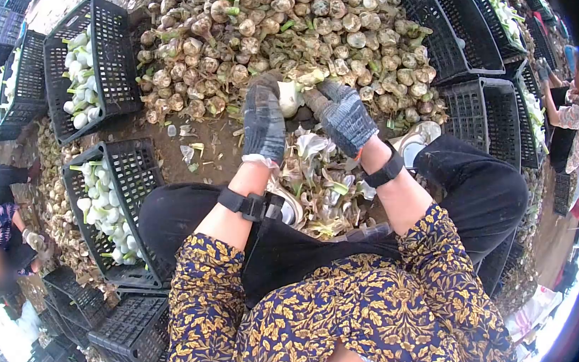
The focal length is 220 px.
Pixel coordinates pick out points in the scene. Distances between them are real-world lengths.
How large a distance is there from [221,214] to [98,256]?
0.685m

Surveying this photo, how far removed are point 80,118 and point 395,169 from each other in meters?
0.882

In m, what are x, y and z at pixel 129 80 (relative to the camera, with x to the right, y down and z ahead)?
(-0.543, -0.343, 0.538)

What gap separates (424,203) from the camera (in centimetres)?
25.4

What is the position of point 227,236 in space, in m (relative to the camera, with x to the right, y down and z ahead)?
(-0.079, 0.073, 0.267)

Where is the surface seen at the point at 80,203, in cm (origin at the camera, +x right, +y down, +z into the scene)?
(-69.5, 8.9, 47.3)

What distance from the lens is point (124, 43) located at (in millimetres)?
480

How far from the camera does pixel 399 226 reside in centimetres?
28.2

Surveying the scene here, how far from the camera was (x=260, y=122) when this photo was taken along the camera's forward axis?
25.6 centimetres

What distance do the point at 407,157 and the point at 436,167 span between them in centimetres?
12.5

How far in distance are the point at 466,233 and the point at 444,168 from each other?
0.537 ft

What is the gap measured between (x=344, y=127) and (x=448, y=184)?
1.077 feet

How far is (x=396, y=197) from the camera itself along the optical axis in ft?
0.883

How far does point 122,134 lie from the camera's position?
625 millimetres

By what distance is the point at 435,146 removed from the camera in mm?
463

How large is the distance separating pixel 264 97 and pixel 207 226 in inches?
7.06

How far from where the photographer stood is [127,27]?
486 mm

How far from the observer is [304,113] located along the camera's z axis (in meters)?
0.288
